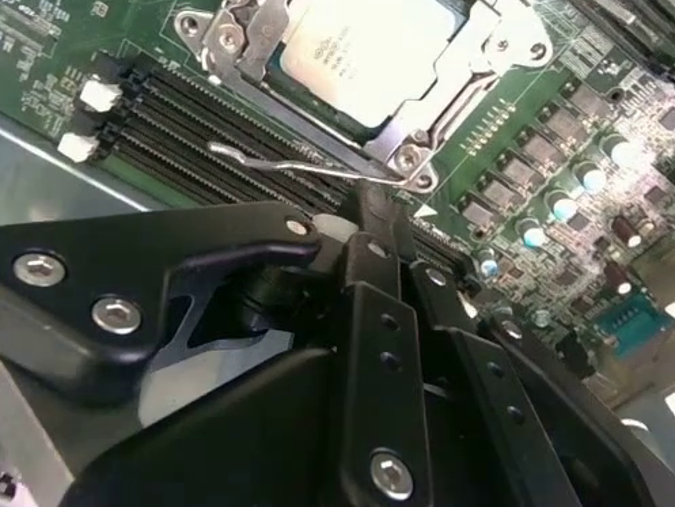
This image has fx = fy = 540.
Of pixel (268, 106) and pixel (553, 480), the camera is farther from pixel (268, 106).
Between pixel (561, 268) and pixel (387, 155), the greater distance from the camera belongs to pixel (561, 268).
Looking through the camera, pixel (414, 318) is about 9.8 cm away.
